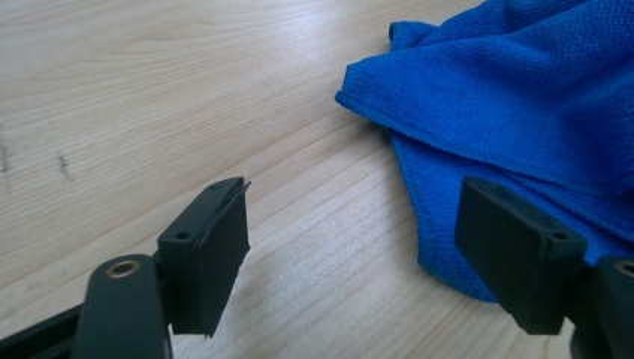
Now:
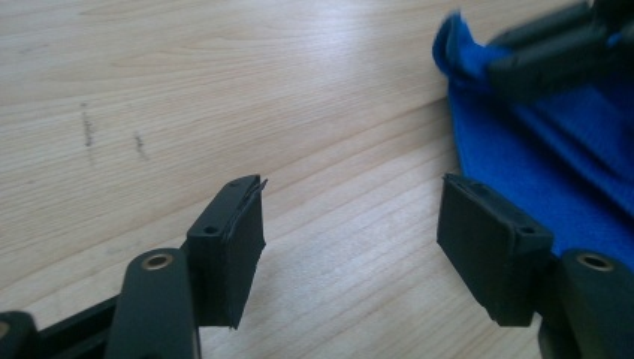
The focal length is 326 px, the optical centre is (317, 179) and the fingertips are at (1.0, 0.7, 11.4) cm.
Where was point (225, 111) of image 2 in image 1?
[157, 119]
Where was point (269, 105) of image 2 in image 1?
[206, 107]
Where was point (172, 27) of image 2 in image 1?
[98, 33]
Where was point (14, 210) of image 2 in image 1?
out of view
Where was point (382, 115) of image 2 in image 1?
[326, 106]
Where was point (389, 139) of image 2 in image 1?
[334, 131]
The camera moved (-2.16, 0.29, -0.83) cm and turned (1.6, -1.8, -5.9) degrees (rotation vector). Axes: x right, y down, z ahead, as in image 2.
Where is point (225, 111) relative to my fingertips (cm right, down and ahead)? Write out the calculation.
In image 1: (157, 119)
Lens distortion: small
Corrected for the turn = (157, 119) rotated by (-1.6, 1.8, 5.9) degrees = (177, 114)
Parallax in x = 177 - 225 = -48 px
Pixels from centre = 177 - 317 = -140 px
Depth = (focal length * move right - pixels from centre * move ahead) / parallax = (326 * (-2.16) - (-140) * (-0.83)) / (-48) = (-704.16 - 116.2) / (-48) = -820.36 / (-48) = 17.1 cm
Right of the camera = (x - centre x) * depth / focal length = (225 - 317) * 17.1 / 326 = -4.8 cm
Down from the camera = (y - centre y) * depth / focal length = (111 - 179) * 17.1 / 326 = -3.6 cm
Offset = (right, down, depth) - fingertips = (-4.8, -3.6, 17.1) - (1.0, 0.7, 11.4) = (-5.8, -4.3, 5.7) cm
Between the fingers? no
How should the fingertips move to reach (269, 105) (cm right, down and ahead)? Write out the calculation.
In image 1: (206, 107)
Lens distortion: small
Corrected for the turn = (206, 107) rotated by (-1.6, 1.8, 5.9) degrees = (225, 107)
Parallax in x = 225 - 269 = -44 px
Pixels from centre = 225 - 317 = -92 px
Depth = (focal length * move right - pixels from centre * move ahead) / parallax = (326 * (-2.16) - (-92) * (-0.83)) / (-44) = (-704.16 - 76.36) / (-44) = -780.52 / (-44) = 17.7 cm
Right of the camera = (x - centre x) * depth / focal length = (269 - 317) * 17.7 / 326 = -2.6 cm
Down from the camera = (y - centre y) * depth / focal length = (105 - 179) * 17.7 / 326 = -4.0 cm
Offset = (right, down, depth) - fingertips = (-2.6, -4.0, 17.7) - (1.0, 0.7, 11.4) = (-3.6, -4.7, 6.3) cm
Between the fingers? no
